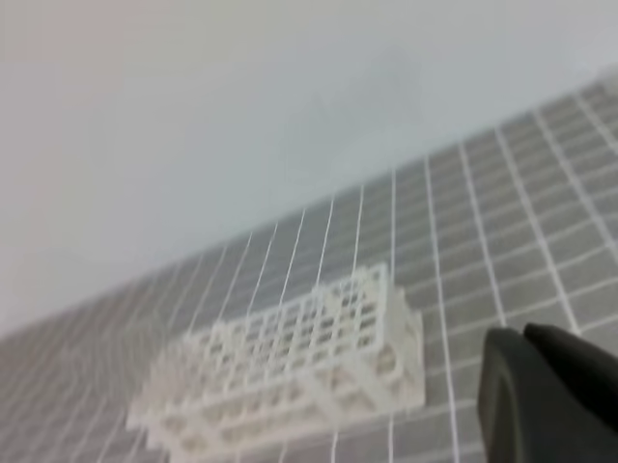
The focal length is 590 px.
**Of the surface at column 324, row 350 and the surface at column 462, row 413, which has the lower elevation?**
surface at column 462, row 413

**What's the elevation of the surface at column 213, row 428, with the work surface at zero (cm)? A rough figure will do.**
3

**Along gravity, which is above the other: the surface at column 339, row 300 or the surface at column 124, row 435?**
surface at column 339, row 300

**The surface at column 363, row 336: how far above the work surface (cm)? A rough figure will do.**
6

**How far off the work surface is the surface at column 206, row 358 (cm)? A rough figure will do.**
7

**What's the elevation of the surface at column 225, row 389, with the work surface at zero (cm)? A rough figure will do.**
6

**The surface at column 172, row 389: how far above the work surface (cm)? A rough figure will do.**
6

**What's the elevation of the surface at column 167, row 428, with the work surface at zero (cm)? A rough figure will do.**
5

